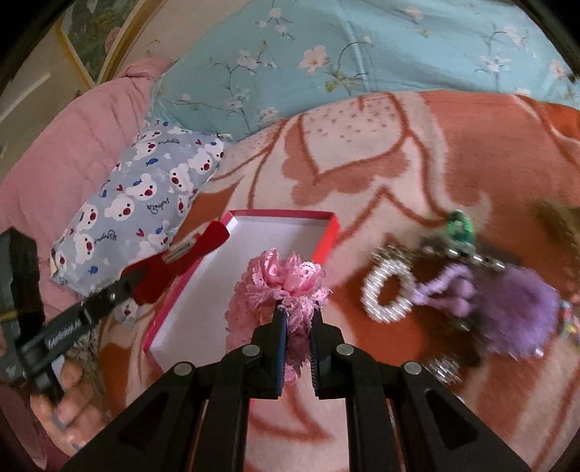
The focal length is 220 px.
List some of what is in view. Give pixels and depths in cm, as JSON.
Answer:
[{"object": "pink flower", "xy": [279, 287], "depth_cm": 11.7}, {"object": "blanket", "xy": [363, 145], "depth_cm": 34.0}]

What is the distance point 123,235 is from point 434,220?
0.552 m

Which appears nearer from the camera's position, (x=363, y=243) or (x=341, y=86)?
(x=363, y=243)

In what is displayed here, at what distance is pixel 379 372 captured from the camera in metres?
0.066

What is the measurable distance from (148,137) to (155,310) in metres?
0.443

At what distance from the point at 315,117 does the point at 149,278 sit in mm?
398

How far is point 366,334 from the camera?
0.193m

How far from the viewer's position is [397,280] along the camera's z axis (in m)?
0.207

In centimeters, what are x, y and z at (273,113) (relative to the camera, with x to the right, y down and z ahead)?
(-4.9, -31.2, 44.8)

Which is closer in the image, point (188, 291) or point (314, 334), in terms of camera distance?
point (314, 334)

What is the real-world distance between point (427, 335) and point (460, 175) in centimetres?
22.0

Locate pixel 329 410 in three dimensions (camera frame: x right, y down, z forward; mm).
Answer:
(31, 143, 159)

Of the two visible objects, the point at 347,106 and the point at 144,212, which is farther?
the point at 144,212

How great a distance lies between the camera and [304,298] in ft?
0.343

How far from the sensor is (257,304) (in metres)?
0.114

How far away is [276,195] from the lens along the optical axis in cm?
38.4

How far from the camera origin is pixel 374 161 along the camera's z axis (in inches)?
12.42

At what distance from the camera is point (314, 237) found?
28.5 centimetres
